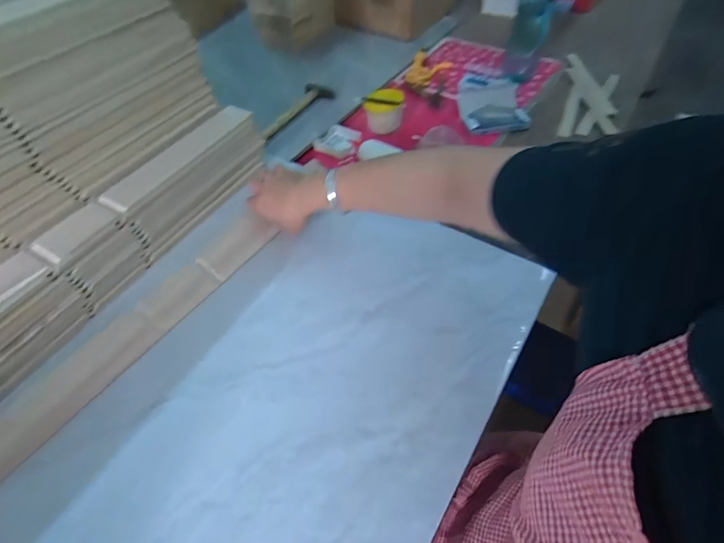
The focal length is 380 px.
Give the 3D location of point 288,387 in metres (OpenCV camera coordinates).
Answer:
(-0.089, 0.140, 0.452)

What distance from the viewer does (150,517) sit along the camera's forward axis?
1.244 ft

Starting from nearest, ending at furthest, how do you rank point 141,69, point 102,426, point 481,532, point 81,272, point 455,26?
point 481,532, point 102,426, point 81,272, point 141,69, point 455,26

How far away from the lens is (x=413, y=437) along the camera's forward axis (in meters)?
0.415

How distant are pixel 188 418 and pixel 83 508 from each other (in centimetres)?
12.2

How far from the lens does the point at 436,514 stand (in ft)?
1.227

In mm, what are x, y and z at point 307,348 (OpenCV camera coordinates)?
(-71, 100, 489)

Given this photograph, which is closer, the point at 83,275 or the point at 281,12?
the point at 83,275

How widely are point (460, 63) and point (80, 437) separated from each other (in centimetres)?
108.7

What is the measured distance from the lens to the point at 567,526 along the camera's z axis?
20.7 centimetres

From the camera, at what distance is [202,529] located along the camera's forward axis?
1.221 ft

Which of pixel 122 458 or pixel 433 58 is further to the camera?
pixel 433 58

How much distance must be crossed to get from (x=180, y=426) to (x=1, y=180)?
356 millimetres

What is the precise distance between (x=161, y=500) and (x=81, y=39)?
1.825 feet

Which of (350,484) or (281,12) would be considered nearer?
(350,484)

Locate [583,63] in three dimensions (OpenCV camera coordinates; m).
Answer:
(0.546, -0.513, 0.925)

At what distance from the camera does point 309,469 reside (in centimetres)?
40.0

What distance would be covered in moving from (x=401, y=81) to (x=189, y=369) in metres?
0.819

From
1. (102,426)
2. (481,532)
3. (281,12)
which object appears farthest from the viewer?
(281,12)

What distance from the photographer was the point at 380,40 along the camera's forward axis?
990mm

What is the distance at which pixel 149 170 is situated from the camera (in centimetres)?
61.8

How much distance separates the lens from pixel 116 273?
0.536 metres

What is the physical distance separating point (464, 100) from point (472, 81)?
116 millimetres
